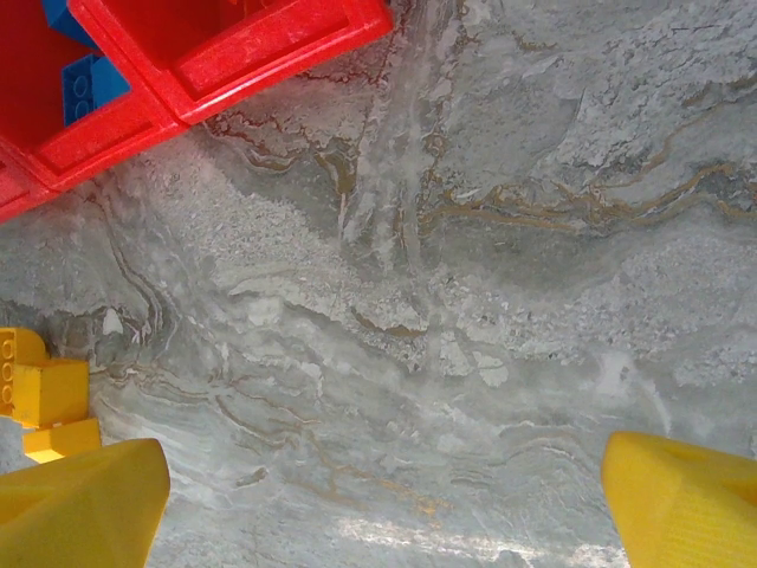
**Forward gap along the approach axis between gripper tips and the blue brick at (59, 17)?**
Roughly 26 cm ahead of the tips.

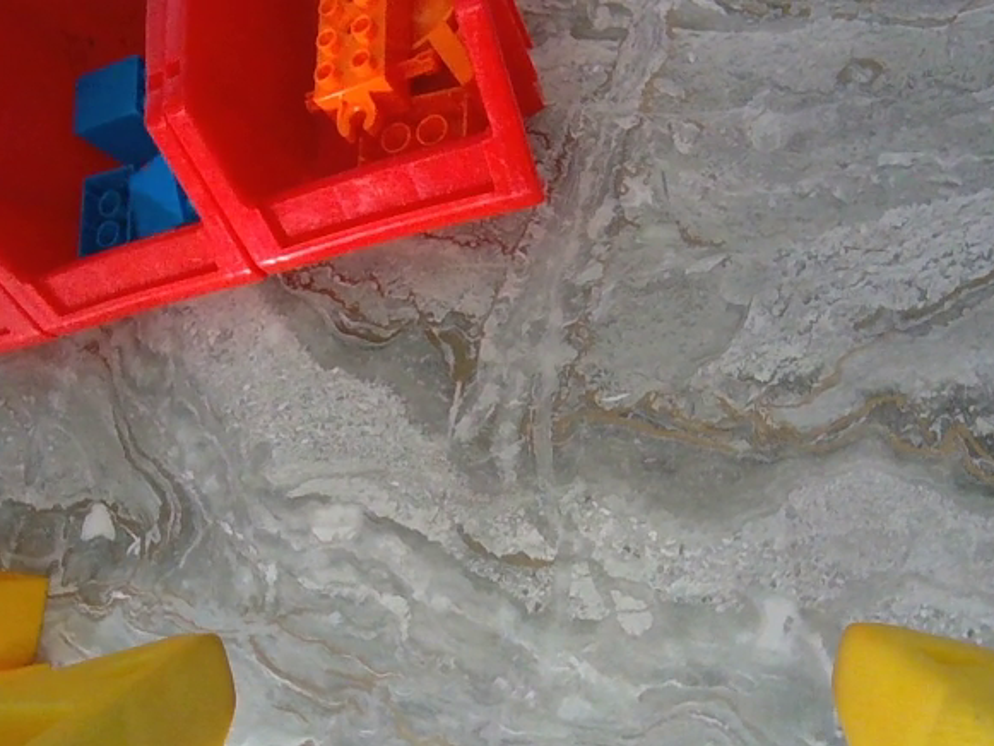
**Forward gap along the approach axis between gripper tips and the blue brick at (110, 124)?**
Roughly 27 cm ahead of the tips.

